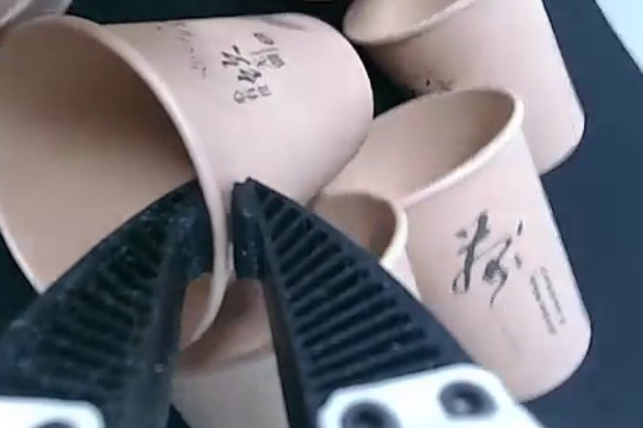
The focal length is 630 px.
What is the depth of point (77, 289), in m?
0.098
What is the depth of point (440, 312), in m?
0.184
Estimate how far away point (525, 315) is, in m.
0.186
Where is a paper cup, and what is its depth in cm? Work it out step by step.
Position in the image: (447, 155)
Edge pixels: (393, 110), (588, 340)
Size in pixels = sqrt((588 - 393)^2 + (340 - 110)^2) = 302 px
True size ≈ 9.8 cm
Depth = focal length * true size / size in pixels = 630 * 9.8 / 302 = 20.4 cm
